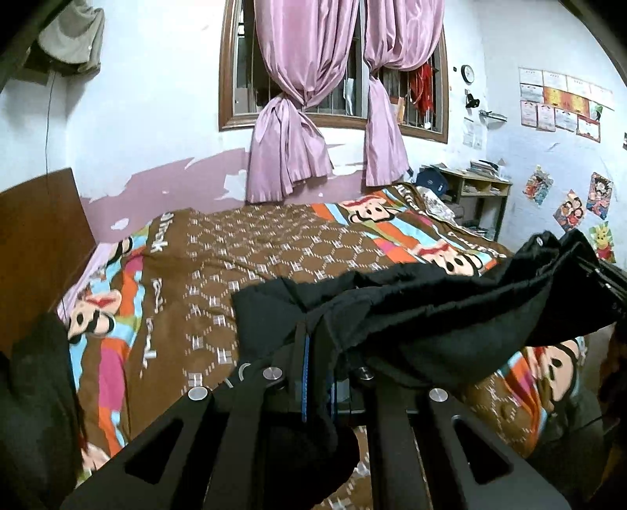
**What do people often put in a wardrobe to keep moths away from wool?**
Cedar blocks or mothballs

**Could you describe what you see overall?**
A black gripper in the foreground is handling dark fabric above a bed with a brown, cartoon-patterned cover. Behind it, shiny pink curtains hang at a barred window, and the white and mauve paint on the wall is patchy. Papers and colourful pictures are stuck to the wall on the right, near a small desk.

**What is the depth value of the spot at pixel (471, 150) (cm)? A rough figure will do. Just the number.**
185

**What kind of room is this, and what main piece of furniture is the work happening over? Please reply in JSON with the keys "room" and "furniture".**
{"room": "bedroom", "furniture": "bed"}

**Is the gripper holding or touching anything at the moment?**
Yes, it has hold of a piece of black cloth.

